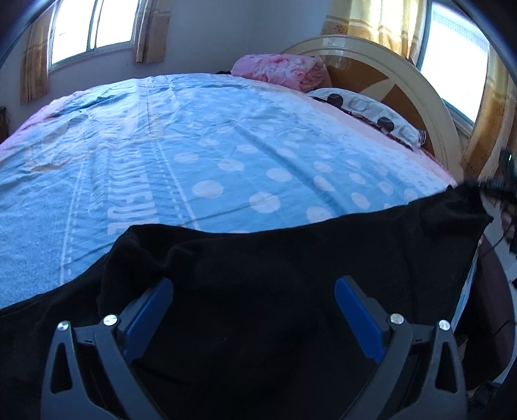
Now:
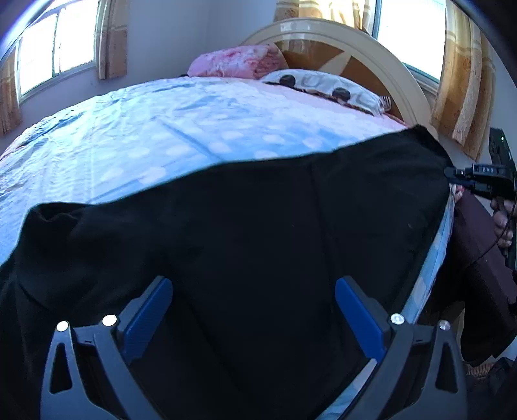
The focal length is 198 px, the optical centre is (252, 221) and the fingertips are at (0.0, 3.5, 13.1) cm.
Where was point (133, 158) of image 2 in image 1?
[228, 173]
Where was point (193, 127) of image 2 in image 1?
[282, 148]
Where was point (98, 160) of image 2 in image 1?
[175, 161]
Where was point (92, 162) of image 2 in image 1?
[168, 163]
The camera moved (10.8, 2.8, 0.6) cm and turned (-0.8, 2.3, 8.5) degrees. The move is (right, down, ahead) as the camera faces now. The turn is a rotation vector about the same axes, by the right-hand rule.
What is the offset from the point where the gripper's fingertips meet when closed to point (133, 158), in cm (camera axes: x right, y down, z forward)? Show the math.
Match in image 1: (228, 173)
Lens distortion: too large to triangulate
Estimated depth ~ 21.0 cm
Right of the camera ~ -15.1 cm
Down from the camera ~ -7.9 cm
Offset = (right, down, depth) - fingertips = (-15.1, -7.9, 21.0) - (0.0, 3.5, 13.1) = (-15.1, -11.4, 7.9) cm
Between the fingers? no
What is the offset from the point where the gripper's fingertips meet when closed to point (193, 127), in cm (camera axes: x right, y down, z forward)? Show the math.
Match in image 1: (282, 148)
Lens distortion: too large to triangulate
Estimated depth ~ 28.1 cm
Right of the camera ~ -9.5 cm
Down from the camera ~ -14.9 cm
Offset = (right, down, depth) - fingertips = (-9.5, -14.9, 28.1) - (0.0, 3.5, 13.1) = (-9.5, -18.4, 15.0) cm
Between the fingers? no
